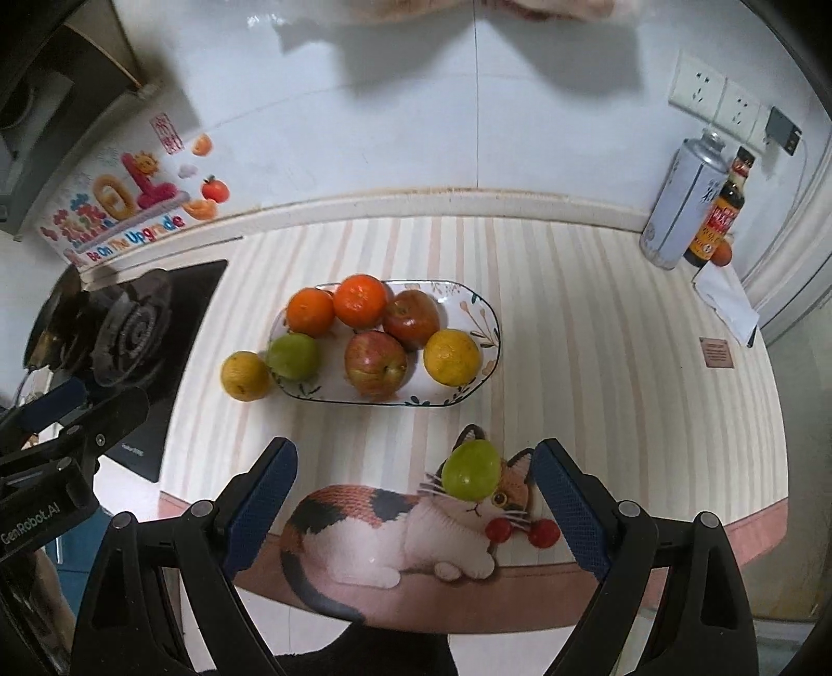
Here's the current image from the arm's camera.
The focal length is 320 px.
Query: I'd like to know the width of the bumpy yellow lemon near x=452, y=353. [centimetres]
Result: 5.7 cm
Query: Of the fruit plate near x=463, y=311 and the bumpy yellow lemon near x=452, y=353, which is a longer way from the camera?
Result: The fruit plate
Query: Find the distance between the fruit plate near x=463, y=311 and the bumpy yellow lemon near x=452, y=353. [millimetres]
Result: 92 mm
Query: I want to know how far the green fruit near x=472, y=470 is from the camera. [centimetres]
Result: 26.9 cm
